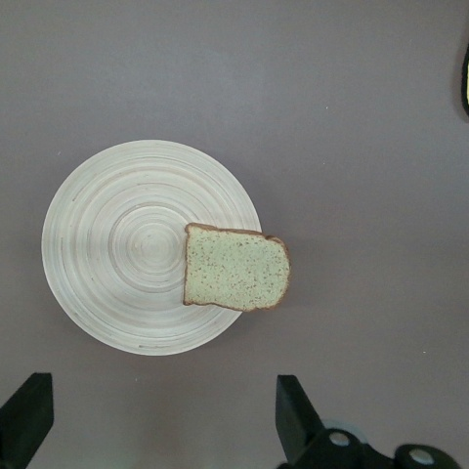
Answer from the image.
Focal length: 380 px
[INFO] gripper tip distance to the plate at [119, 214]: 15 in.
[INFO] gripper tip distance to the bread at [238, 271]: 14 in.
